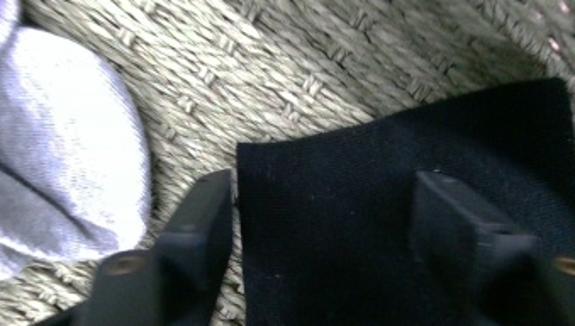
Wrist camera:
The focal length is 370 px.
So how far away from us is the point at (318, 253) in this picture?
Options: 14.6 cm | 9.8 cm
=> 9.8 cm
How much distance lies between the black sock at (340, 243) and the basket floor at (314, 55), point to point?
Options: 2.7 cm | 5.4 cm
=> 5.4 cm
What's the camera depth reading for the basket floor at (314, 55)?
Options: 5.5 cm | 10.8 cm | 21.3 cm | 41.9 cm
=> 10.8 cm
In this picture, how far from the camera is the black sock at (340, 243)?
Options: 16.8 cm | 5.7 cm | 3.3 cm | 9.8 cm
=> 9.8 cm
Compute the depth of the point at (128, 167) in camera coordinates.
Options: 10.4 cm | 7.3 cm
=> 10.4 cm
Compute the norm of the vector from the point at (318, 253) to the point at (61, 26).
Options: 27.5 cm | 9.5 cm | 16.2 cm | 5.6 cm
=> 9.5 cm
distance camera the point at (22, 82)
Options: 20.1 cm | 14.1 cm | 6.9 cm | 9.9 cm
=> 9.9 cm
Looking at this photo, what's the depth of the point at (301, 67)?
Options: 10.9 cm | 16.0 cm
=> 10.9 cm
